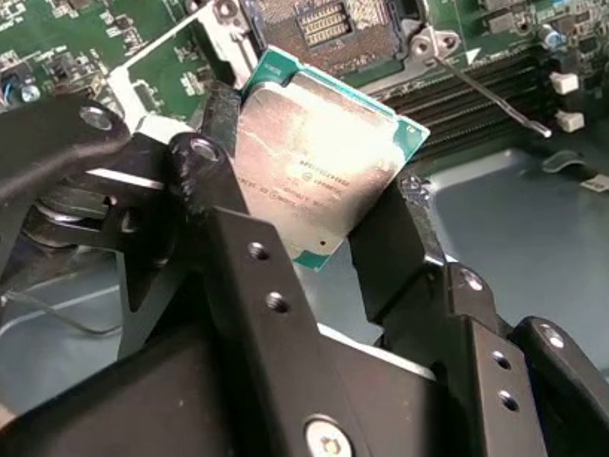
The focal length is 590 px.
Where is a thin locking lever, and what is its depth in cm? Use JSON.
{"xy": [508, 107], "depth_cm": 27.0}
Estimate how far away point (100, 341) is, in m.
0.291
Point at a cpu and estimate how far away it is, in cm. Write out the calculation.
Pixel: (320, 157)
Opposite edges: (238, 121), (372, 201)
Size in the image = √((372 - 238)² + (201 - 121)²) = 156 px
Actual size ≈ 3.8 cm
Distance from the camera = focal length × actual size / size in the image = 590 × 3.8 / 156 = 14.4 cm
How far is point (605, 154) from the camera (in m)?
0.259
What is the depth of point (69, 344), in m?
0.300
